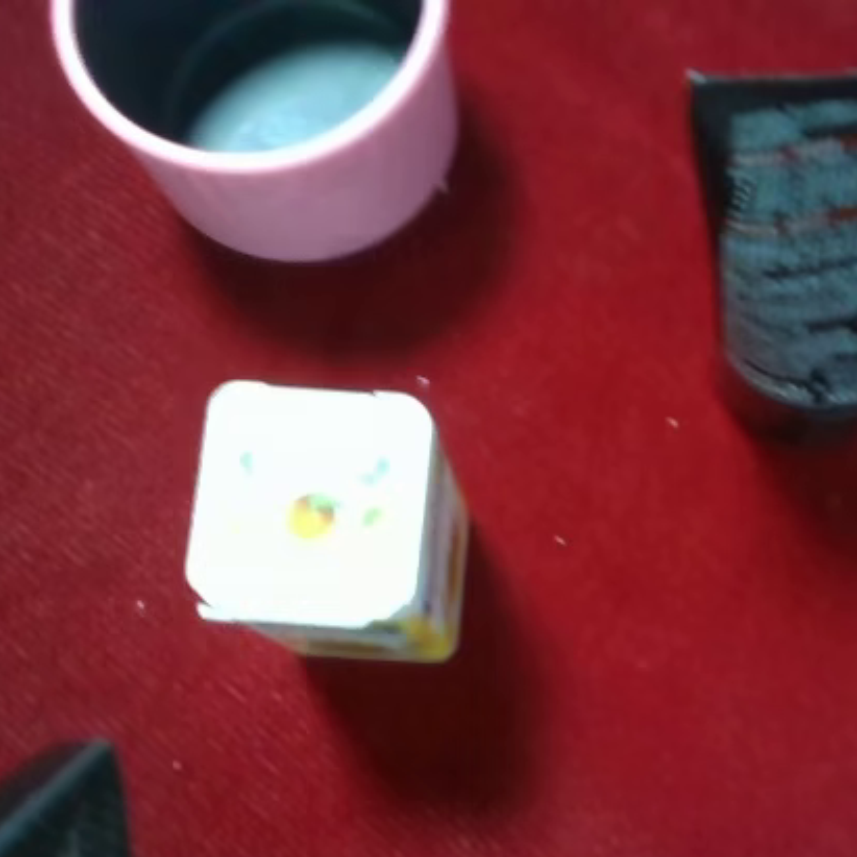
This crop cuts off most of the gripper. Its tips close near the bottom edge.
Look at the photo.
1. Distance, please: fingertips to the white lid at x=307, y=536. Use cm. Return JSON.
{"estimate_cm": 12}
